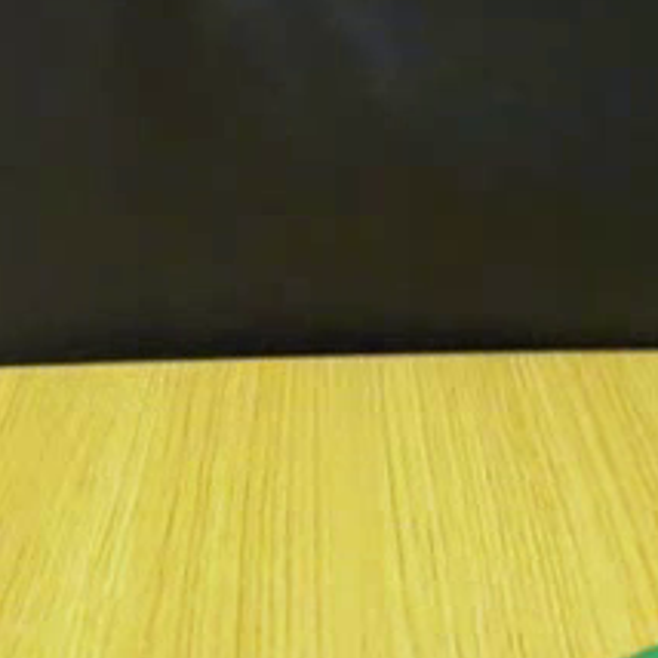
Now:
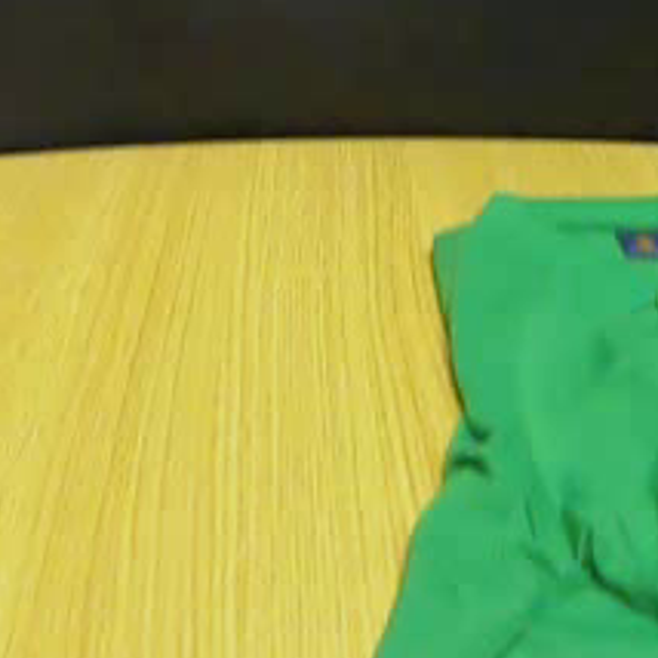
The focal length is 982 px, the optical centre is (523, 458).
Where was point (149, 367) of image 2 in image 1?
out of view
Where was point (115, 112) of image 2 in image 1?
[124, 295]
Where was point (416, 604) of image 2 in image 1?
out of view
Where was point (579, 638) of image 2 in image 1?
out of view
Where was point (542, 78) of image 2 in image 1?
out of view
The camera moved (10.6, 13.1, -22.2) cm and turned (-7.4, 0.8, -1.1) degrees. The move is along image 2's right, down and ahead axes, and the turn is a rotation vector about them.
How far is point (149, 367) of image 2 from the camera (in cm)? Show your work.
Match in image 1: out of view, so can't triangulate
Estimated depth ≈ 36.6 cm
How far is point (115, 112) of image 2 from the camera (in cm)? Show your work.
Match in image 1: (124, 295)
Lens distortion: too large to triangulate
Estimated depth ≈ 52.2 cm
